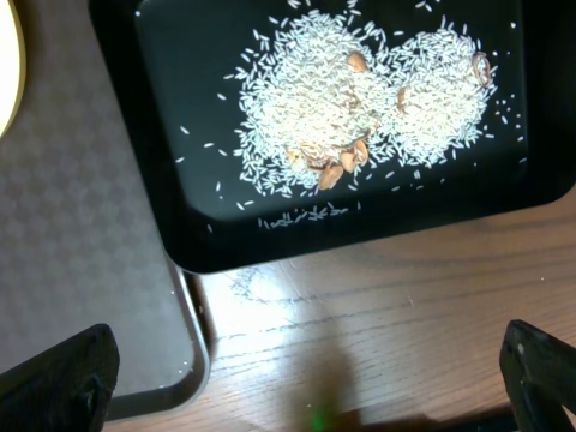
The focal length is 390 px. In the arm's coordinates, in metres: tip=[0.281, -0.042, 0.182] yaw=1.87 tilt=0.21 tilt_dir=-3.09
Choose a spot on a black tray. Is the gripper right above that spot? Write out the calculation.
Black tray: pixel (173, 41)
Going straight down, the gripper lands at: (289, 201)
Gap right in the picture ≈ -0.075 m
Gap up in the picture ≈ 0.108 m
Picture right, in the arm's axes = (cos(yaw), sin(yaw)) = (cos(1.87), sin(1.87)) = (-0.295, 0.956)
Picture up, in the arm's axes = (-sin(yaw), cos(yaw)) = (-0.956, -0.295)
Move = gap right × picture right + gap up × picture up = -0.075 × (-0.295, 0.956) + 0.108 × (-0.956, -0.295) = (-0.081, -0.104) m
Goal = tip + move = (0.281, -0.042) + (-0.081, -0.104) = (0.200, -0.146) m
Length of the move = √((-0.081)² + (-0.104)²) = 0.132 m
Lined up (within 0.02 m)? 0.132 ≥ 0.02, so no
